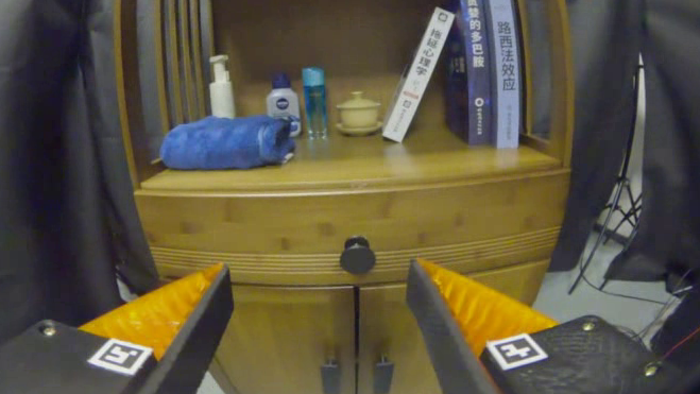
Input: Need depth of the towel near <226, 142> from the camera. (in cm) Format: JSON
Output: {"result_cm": 40.9}
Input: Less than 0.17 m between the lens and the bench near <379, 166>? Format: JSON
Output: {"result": false}
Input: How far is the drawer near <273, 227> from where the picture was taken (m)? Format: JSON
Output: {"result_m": 0.377}
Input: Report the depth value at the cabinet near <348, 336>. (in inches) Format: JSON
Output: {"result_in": 17.9}
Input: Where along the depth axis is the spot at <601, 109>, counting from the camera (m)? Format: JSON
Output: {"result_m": 0.776}
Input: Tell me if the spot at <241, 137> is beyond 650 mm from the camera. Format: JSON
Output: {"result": false}
